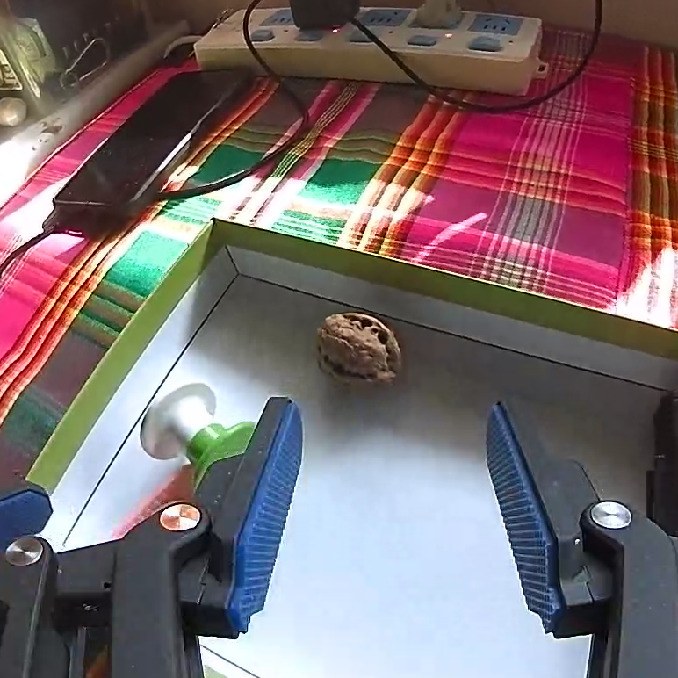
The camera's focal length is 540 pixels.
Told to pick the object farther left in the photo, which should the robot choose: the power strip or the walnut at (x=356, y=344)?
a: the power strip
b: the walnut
b: the walnut
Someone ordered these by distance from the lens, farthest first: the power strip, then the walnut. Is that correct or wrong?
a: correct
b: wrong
a: correct
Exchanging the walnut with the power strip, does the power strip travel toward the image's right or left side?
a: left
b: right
a: left
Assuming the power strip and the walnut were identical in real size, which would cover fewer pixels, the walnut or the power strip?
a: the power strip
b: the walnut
a: the power strip
